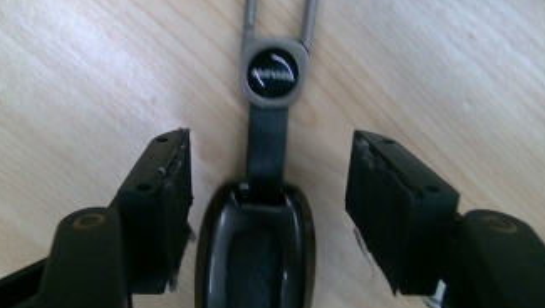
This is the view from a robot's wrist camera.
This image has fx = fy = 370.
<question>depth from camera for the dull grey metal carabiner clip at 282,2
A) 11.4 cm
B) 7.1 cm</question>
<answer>A)</answer>
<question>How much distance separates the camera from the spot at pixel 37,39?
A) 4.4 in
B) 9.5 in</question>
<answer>A)</answer>
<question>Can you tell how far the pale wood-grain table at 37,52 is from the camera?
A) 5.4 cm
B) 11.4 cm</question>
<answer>B)</answer>
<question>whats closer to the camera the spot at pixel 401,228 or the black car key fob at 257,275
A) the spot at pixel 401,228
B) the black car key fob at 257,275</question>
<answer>A)</answer>
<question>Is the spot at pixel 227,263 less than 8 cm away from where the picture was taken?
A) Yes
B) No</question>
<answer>B)</answer>
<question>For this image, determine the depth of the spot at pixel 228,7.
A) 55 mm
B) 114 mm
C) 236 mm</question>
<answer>B)</answer>
